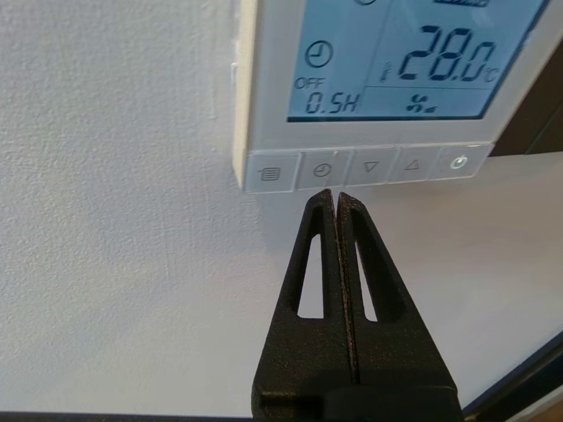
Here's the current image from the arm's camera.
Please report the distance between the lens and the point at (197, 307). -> Roughly 18.0 centimeters
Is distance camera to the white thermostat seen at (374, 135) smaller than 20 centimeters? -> Yes
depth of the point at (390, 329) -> Roughly 8.4 centimeters
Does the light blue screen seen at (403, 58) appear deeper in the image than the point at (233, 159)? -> No
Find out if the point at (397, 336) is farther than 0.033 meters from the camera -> Yes
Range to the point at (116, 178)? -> Roughly 11.9 centimeters
